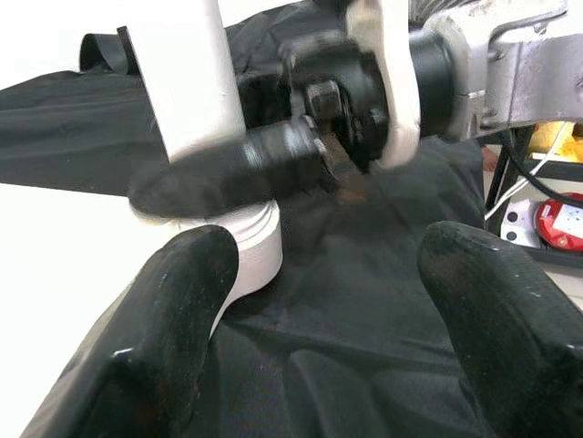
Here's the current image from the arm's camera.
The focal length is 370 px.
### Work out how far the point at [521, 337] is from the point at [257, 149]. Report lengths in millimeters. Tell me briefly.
roughly 93 mm

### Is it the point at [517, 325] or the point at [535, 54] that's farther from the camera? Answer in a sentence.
The point at [535, 54], it's more distant.

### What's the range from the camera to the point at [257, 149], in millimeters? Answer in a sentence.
Its depth is about 125 mm.

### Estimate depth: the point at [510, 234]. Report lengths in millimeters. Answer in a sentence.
The point at [510, 234] sits about 904 mm away.

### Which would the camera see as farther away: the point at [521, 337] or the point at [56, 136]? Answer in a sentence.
The farther one is the point at [56, 136].

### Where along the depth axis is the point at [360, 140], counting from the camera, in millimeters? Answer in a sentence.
It's 135 mm away.

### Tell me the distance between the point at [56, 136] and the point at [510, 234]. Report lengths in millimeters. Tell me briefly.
Close to 951 mm.

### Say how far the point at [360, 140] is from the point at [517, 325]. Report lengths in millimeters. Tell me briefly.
Looks like 88 mm.

